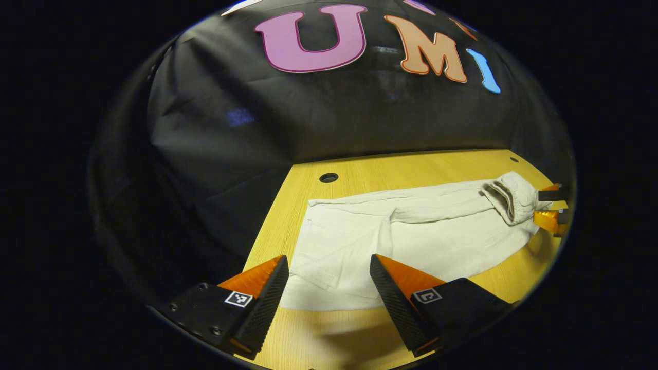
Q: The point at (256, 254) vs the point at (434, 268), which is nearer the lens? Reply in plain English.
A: Comparing the point at (256, 254) and the point at (434, 268), the smaller distance from the camera belongs to the point at (434, 268).
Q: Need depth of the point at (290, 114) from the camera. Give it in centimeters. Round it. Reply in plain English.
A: The camera sees the point at (290, 114) at a depth of 43 centimeters.
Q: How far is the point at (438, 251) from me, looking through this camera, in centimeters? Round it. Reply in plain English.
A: The point at (438, 251) is at a depth of 20 centimeters.
